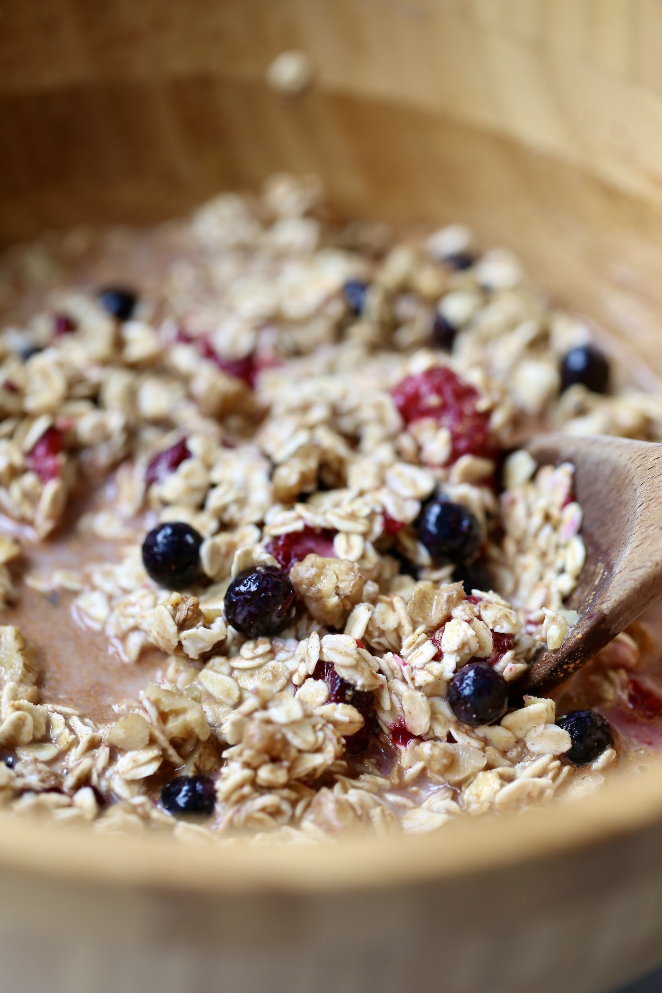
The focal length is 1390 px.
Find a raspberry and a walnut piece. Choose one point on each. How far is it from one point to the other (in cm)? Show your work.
Raspberry: at (447, 409), depth ≈ 28.3 cm
Walnut piece: at (327, 587), depth ≈ 24.5 cm
Gap in the image plane ≈ 4.1 cm
Depth gap = 28.3 - 24.5 = 3.8 cm
Straight-line distance = √(gap in the image plane² + depth gap²) = √(4.1² + 3.8²) = 5.6 cm
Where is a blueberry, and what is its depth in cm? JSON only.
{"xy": [260, 601], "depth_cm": 24.2}
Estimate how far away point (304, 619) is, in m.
0.250
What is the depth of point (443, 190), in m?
0.349
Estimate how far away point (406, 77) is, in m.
0.338
